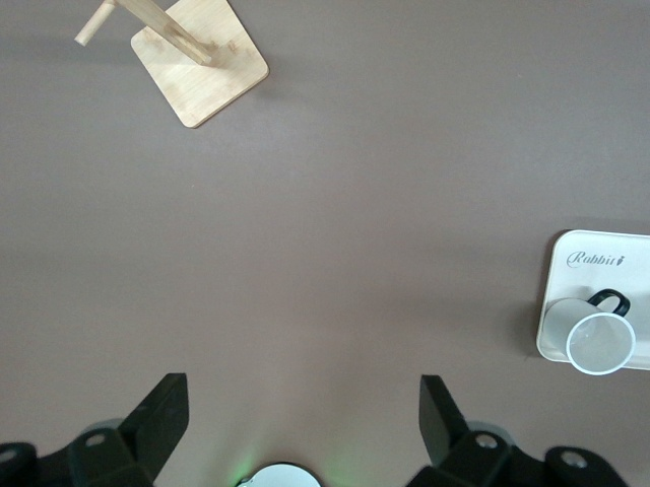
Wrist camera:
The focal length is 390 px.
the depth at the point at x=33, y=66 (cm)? It's roughly 62.2 centimetres from the lens.
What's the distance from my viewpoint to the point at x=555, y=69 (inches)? Its depth is about 22.9 inches.
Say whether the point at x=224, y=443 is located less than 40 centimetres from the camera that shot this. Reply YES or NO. NO
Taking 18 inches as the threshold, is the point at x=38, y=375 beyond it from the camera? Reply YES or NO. YES
